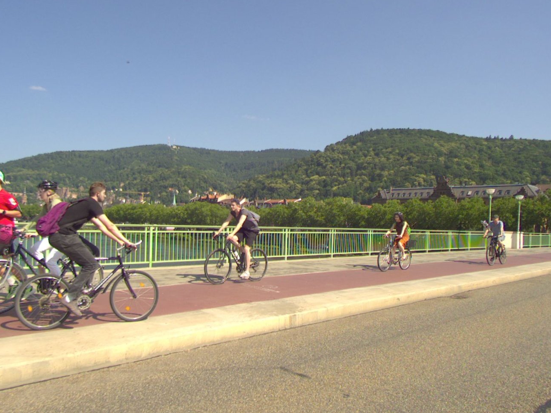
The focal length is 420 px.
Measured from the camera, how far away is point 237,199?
8724 mm

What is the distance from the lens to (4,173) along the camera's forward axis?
5862 millimetres

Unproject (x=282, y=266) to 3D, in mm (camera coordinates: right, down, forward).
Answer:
(189, 1613, 11777)

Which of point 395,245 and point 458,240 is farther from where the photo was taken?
point 458,240

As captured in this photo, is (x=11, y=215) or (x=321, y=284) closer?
(x=11, y=215)

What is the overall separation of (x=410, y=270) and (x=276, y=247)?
3.94 metres

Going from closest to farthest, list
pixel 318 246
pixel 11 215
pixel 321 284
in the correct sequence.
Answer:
pixel 11 215
pixel 321 284
pixel 318 246

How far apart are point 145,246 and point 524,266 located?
12958 mm

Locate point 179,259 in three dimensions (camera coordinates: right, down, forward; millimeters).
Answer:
(-2521, 1330, 10915)

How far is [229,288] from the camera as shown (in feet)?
25.9

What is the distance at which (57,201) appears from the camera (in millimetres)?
4689

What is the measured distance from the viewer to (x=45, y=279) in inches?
181

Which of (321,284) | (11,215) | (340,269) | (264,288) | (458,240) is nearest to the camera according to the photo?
(11,215)

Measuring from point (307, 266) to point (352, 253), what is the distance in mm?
4947

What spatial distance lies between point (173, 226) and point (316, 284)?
4.11 metres

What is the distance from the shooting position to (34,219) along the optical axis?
450 cm

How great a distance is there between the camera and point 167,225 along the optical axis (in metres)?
10.7

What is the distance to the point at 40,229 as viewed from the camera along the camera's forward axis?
4.53 meters

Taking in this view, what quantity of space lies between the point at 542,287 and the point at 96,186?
11797 mm

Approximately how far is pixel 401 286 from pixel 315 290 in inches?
88.2

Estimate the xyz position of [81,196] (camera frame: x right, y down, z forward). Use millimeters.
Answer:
(-2284, -121, 4809)

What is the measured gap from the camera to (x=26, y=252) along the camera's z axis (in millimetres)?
5343
